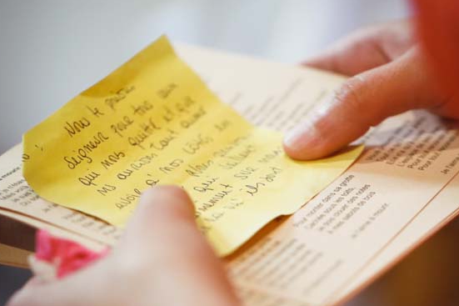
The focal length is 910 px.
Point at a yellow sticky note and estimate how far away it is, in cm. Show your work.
Position in the image: (170, 152)
Edge pixels: (27, 132), (330, 182)
Apparent span = √((330 − 27)² + (182 − 132)²) = 307 px
Actual span ≈ 10.3 cm
Distance from the camera = focal length × actual span ÷ apparent span = 910 × 10.3 ÷ 307 = 30.5 cm
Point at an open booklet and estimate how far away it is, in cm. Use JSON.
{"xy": [292, 245], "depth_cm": 27.2}
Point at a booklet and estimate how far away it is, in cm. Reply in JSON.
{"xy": [205, 154], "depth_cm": 31.4}
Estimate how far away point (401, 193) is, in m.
0.293
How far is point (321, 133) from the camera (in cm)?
31.1
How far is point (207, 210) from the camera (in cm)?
28.5
